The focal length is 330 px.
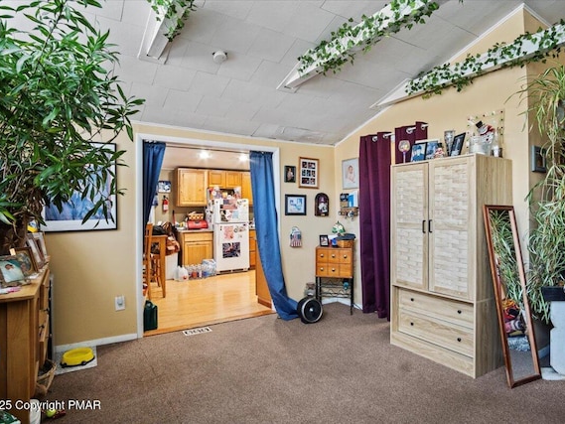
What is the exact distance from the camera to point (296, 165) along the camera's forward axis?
429cm

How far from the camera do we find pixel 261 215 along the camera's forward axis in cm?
412

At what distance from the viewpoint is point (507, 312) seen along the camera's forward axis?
2.76 metres

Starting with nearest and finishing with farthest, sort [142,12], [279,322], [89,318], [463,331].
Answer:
[142,12], [463,331], [89,318], [279,322]

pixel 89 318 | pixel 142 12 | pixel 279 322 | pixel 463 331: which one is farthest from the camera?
pixel 279 322

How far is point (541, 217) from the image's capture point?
2489mm

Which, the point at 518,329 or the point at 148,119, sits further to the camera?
the point at 148,119

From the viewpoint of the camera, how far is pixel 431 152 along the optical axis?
2.94 metres

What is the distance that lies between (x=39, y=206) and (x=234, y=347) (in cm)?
206

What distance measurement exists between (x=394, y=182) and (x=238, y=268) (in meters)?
4.28

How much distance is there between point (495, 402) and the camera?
2113mm

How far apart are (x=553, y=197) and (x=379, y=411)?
2037 mm

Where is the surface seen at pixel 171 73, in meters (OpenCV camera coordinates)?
(-0.90, -1.12, 2.75)

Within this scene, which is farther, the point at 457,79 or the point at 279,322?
the point at 279,322

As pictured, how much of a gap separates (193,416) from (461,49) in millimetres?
3548

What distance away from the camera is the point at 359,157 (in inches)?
155

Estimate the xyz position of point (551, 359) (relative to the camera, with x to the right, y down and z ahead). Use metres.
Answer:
(2.05, 1.13, 2.48)

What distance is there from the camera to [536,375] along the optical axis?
93.7 inches

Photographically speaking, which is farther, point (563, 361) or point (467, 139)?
point (467, 139)

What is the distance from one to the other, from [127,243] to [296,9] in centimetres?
256

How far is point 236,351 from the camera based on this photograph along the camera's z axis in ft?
9.84

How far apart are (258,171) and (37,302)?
8.71 ft

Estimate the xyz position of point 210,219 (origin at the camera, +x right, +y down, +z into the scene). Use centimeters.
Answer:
(-144, 16, 673)
